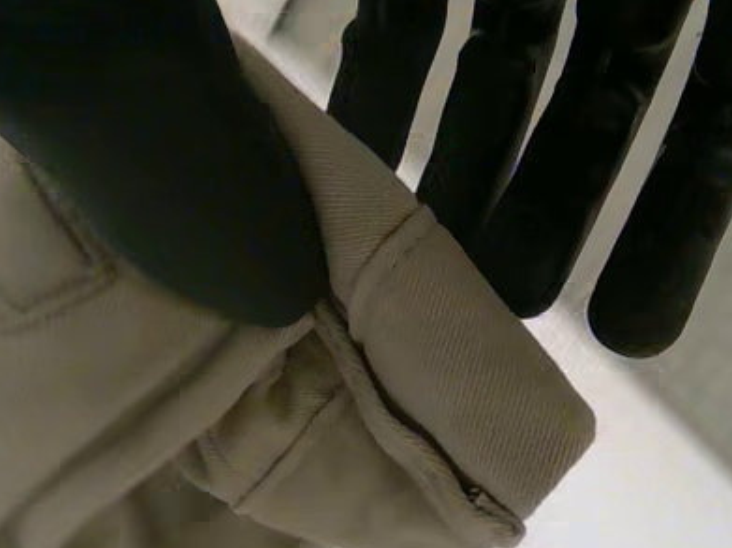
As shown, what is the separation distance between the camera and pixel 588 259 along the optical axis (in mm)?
732

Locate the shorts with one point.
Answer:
(287, 399)

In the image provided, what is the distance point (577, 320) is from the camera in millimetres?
732

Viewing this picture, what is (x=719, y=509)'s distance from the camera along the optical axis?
556 mm

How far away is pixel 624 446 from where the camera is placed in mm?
551

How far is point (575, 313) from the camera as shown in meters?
0.736

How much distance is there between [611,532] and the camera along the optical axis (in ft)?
1.419

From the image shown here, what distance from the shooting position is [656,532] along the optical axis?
1.519 ft
